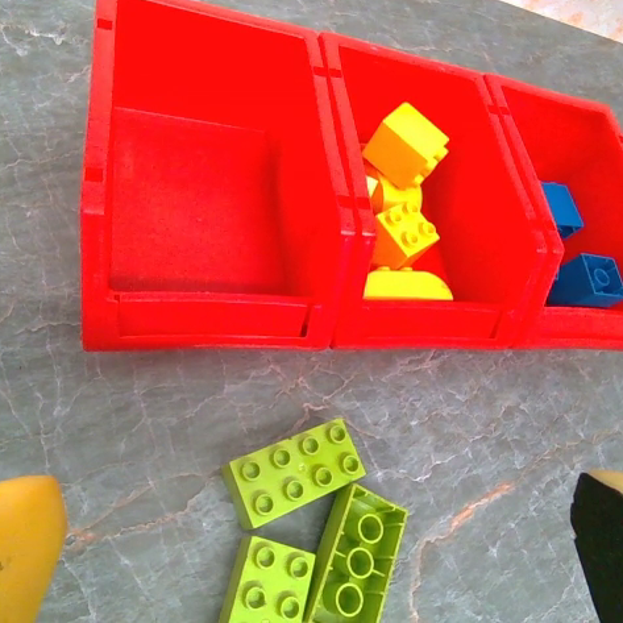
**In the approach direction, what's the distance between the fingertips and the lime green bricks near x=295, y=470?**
The lime green bricks near x=295, y=470 is 12.0cm ahead.

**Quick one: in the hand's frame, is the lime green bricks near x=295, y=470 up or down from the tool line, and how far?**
You'd move 10.6cm down.

